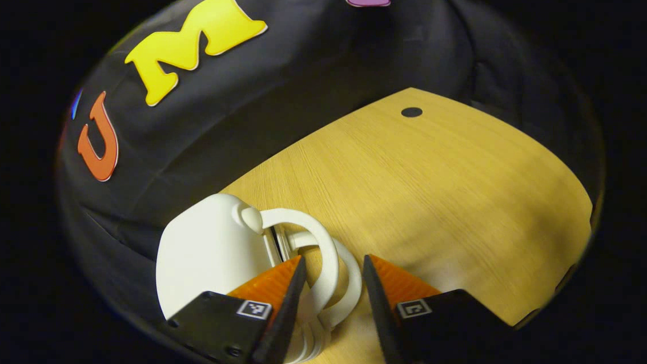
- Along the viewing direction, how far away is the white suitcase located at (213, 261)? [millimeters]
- 106 millimeters
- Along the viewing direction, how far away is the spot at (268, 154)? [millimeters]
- 439 millimeters
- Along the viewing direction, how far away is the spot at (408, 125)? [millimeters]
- 331 millimeters
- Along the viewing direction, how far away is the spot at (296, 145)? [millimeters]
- 435 millimeters
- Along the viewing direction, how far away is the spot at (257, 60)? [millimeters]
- 273 millimeters
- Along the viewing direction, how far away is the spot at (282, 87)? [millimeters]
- 334 millimeters
